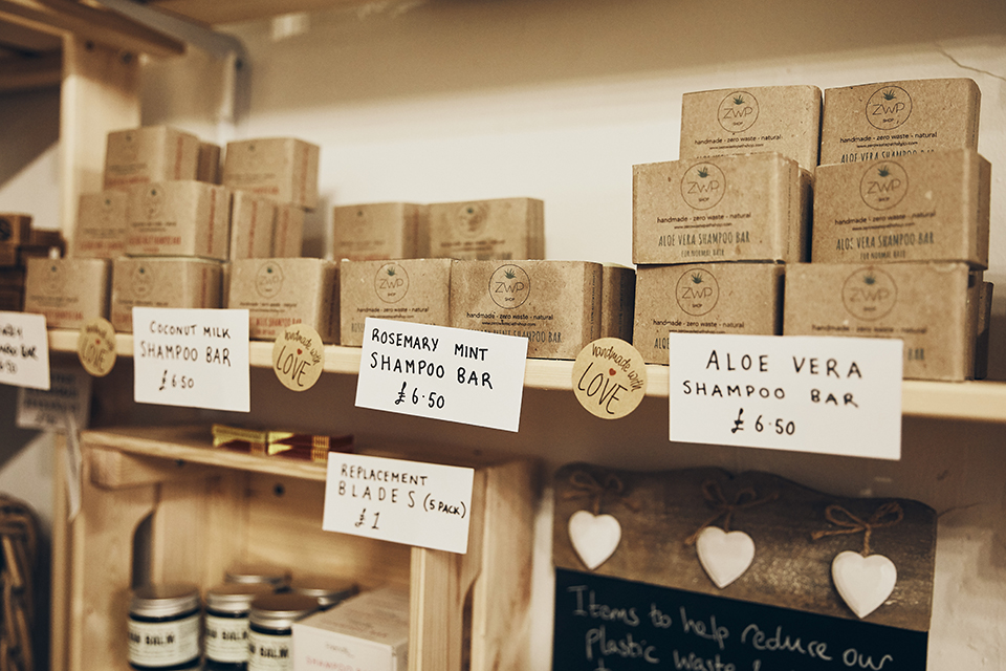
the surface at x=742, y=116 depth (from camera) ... 46.3 centimeters
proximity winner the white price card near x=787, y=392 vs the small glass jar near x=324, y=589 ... the white price card
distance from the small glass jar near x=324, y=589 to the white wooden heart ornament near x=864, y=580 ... 33.5 centimeters
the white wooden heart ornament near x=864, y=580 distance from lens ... 51.4 centimeters
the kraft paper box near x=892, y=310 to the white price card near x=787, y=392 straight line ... 5.5 centimeters
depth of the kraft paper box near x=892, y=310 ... 41.4 centimeters
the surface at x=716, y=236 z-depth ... 44.5 centimeters
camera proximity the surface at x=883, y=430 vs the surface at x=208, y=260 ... the surface at x=883, y=430
